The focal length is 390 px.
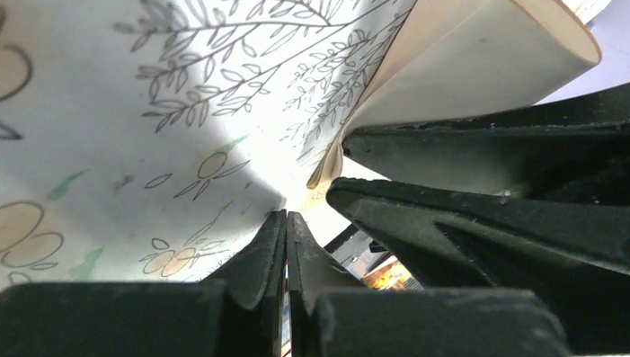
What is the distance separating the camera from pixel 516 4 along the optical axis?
3.90 inches

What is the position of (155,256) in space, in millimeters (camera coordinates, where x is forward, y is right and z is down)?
(103, -44, 21)

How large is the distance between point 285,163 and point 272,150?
0.044ft

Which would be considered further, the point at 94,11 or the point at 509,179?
the point at 509,179

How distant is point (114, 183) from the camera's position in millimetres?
70

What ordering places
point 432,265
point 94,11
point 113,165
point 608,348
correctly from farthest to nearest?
1. point 432,265
2. point 608,348
3. point 113,165
4. point 94,11

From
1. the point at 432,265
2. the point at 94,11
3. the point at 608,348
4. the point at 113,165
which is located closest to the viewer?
the point at 94,11

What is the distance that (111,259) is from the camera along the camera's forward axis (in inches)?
3.47

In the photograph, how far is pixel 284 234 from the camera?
116 mm

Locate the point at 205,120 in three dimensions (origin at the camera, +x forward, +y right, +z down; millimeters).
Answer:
(77, -22, -12)

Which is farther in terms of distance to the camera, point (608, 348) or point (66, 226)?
point (608, 348)

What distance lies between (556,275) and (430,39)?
0.226 feet

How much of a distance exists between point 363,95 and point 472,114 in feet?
0.116

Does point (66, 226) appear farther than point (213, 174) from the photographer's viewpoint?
No

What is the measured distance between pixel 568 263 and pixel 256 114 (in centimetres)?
7.8

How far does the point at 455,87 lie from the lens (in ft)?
0.393

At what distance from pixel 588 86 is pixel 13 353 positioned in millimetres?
712

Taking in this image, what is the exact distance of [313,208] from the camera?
0.596 feet

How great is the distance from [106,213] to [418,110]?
0.097 m

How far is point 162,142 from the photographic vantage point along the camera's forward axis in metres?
0.072

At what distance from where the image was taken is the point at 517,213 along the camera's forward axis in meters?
0.096

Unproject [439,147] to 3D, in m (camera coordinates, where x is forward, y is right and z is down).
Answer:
(0.125, 0.039, -0.010)

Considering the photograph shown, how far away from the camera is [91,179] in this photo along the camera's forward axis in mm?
65
